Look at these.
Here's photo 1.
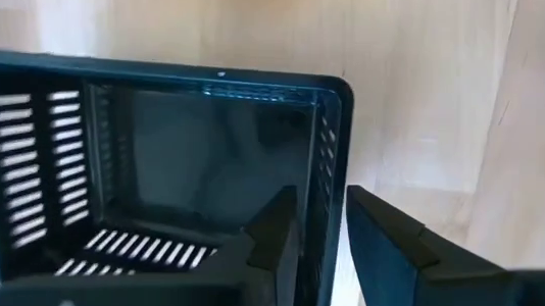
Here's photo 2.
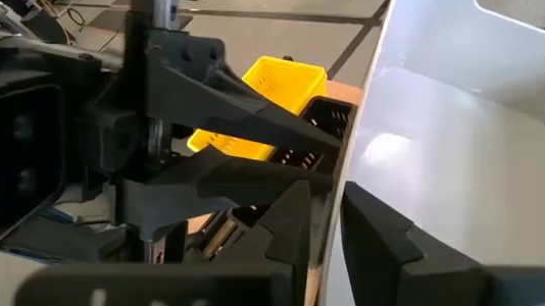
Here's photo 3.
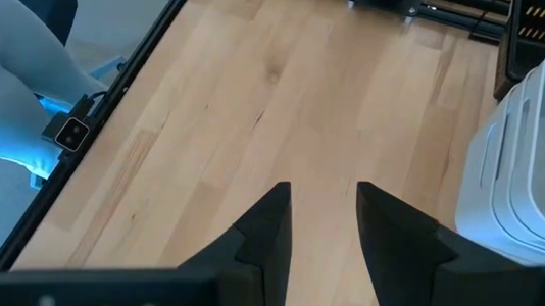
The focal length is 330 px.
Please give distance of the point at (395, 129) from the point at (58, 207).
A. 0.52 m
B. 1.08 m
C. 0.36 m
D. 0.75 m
A.
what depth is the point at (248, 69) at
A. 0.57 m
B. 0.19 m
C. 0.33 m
A.
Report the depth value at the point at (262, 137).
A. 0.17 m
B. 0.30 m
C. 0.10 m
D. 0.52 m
D.
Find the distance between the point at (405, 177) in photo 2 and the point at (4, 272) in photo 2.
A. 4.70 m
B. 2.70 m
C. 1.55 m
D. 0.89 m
B.
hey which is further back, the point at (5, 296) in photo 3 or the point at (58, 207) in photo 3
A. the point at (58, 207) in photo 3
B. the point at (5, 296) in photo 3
A.
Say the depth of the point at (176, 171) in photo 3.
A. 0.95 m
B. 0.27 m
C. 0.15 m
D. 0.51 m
D.
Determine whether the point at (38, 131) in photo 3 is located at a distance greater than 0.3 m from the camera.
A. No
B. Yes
B.
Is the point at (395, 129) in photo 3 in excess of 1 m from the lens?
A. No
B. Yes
A.
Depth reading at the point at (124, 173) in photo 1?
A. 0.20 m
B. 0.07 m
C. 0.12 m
A.
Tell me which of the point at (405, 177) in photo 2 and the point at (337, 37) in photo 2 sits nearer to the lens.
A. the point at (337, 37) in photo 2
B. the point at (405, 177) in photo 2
B.
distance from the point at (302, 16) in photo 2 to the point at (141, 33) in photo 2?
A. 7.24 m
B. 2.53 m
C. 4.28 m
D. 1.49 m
B.
